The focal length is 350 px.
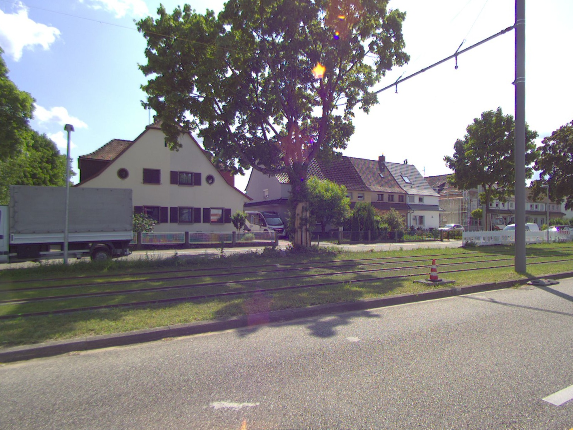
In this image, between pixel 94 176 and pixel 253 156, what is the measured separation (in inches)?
576

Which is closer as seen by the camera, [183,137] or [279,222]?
[183,137]

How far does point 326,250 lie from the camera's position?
54.5ft

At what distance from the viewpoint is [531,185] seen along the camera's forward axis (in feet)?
125

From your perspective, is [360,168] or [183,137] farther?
[360,168]

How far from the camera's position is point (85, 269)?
11.1 meters

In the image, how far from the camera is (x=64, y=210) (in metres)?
11.7

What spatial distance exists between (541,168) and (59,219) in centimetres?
4211

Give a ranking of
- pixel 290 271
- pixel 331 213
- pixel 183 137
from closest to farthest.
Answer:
1. pixel 290 271
2. pixel 183 137
3. pixel 331 213

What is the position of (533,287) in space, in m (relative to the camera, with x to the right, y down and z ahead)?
(6.01, 1.70, 8.49)

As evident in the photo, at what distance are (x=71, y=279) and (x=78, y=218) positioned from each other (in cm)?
402

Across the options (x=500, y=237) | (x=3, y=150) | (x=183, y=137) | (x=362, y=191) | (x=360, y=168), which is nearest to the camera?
(x=3, y=150)

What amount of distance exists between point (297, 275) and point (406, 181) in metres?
43.2

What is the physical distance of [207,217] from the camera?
2927cm

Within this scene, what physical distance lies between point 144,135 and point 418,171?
133 feet

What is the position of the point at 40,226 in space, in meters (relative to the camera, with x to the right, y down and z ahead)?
(-8.45, 0.39, 12.23)

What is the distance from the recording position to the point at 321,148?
19027 millimetres

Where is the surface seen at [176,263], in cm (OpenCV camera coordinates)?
(-392, 166, 1260)

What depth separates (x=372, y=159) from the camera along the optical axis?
50006 mm

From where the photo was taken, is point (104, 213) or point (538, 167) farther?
point (538, 167)

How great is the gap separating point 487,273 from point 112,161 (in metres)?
25.0

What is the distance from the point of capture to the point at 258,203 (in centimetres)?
4087

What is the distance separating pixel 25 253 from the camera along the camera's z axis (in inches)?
471
